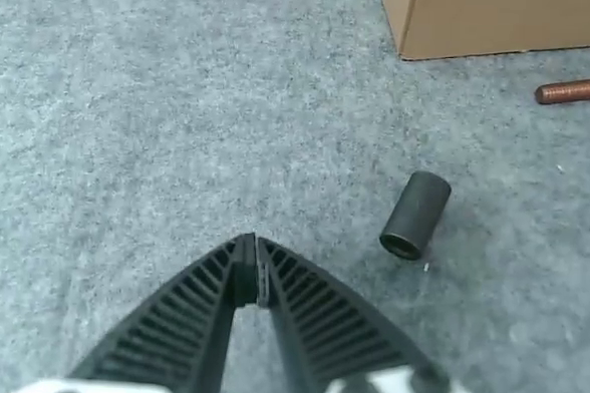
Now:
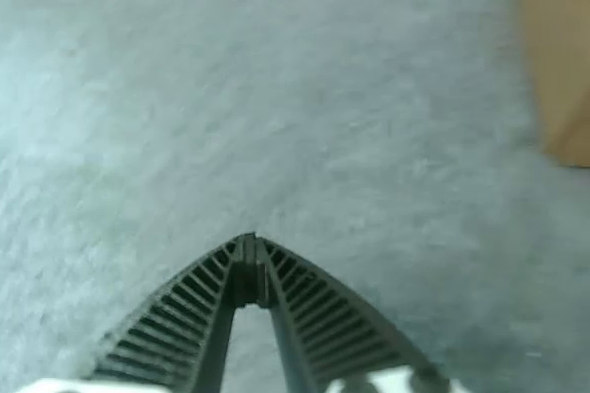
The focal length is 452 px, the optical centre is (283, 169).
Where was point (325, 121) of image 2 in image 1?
[168, 71]
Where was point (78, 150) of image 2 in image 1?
out of view
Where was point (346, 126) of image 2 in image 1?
[193, 72]
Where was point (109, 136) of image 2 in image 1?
out of view
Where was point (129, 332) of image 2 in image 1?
on the gripper
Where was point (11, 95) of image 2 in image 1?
out of view
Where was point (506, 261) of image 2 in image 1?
[380, 181]
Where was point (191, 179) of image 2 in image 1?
[12, 171]
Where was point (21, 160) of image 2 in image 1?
out of view
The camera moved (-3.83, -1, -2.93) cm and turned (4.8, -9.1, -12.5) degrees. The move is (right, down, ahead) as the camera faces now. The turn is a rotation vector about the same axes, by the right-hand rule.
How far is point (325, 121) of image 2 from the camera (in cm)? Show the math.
In image 1: (168, 71)
Lens distortion: small
Without the rotation = (168, 71) rotated by (-4.8, 9.1, 12.5) degrees = (262, 98)
Shift in x = 262 − 325 = -63 px
Pixels from centre = 262 − 283 = -21 px
Depth = (focal length × move right − pixels from centre × move ahead) ÷ shift = (452 × (-3.83) − (-21) × (-2.93)) ÷ (-63) = (-1731.16 − 61.53) ÷ (-63) = -1792.69 ÷ (-63) = 28.5 cm
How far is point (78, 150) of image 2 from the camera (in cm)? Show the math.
In image 1: out of view, so can't triangulate
Depth ≈ 27.9 cm
